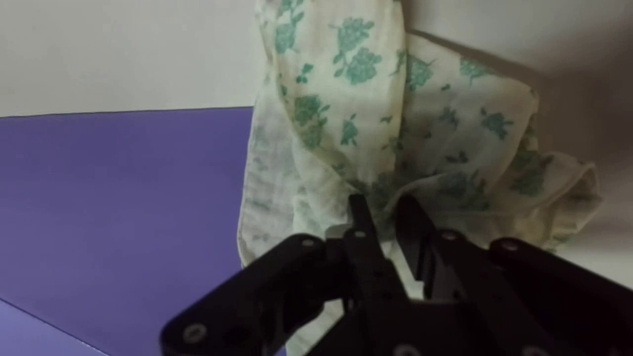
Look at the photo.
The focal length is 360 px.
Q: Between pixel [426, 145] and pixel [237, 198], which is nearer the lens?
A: pixel [426, 145]
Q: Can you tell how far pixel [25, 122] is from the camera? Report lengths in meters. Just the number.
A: 0.217
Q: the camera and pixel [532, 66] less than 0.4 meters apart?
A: Yes
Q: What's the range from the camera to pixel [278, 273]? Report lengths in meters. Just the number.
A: 0.104
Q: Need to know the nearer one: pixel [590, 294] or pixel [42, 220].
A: pixel [590, 294]
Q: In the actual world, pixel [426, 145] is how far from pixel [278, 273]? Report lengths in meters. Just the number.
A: 0.096
